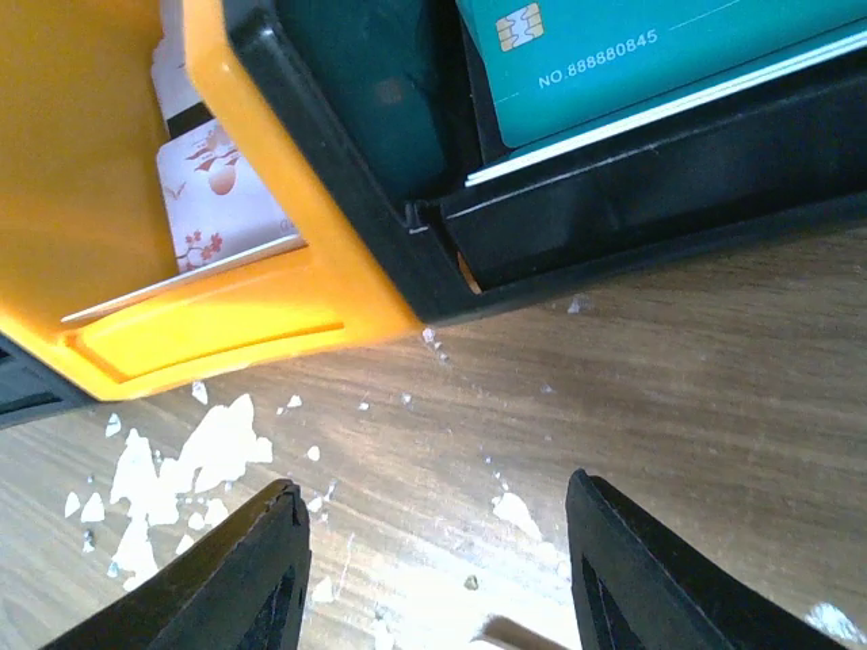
Query: The gripper needs to line up with the teal card at [566, 61]; what side-to-side move does that take? Reply in plain English.
Result: Close to 0.030 metres to the right.
Query: wrist camera vertical offset from the gripper's centerline to the teal card at [566, 61]
Reply in plain English.
Result: A correction of 0.073 metres up.
Query: From the fingertips, how far forward (along the gripper axis) is the teal card at [566, 61]? Reply in plain English.
Result: Close to 0.067 metres.
